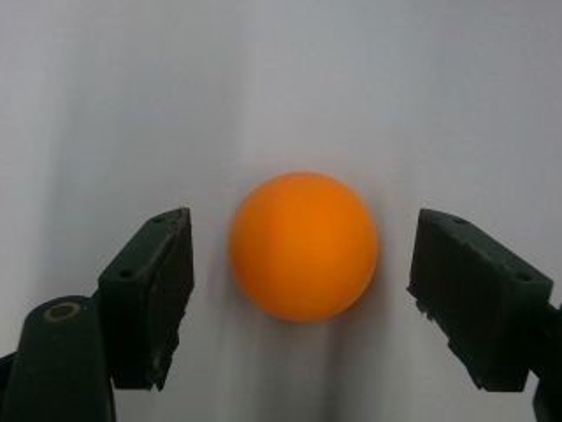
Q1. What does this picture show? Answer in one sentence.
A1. A smooth orange ball sits on a pale surface between two dark gripper jaws.

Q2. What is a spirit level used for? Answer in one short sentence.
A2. It is used to check whether a surface is level or plumb.

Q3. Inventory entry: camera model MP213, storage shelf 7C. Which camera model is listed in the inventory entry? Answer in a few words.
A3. Model MP213

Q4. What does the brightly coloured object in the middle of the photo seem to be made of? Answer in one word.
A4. Plastic

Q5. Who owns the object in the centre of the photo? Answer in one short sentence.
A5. The photo can't show who owns it.

Q6. What depth does the camera see the orange ball seen at 302,245 at? Report lengths in millimetres. Use a full sentence.
A6. From where the picture was taken, the orange ball seen at 302,245 is about 89 mm away.

